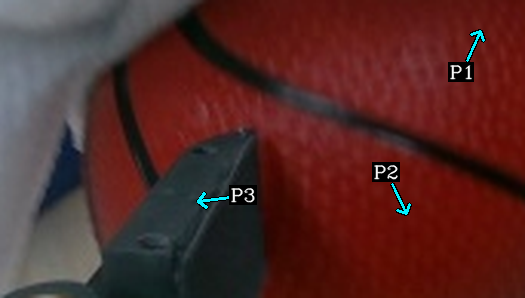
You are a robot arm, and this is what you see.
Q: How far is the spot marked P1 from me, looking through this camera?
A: Approx. 9.3 centimetres
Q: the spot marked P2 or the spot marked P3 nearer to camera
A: The spot marked P3
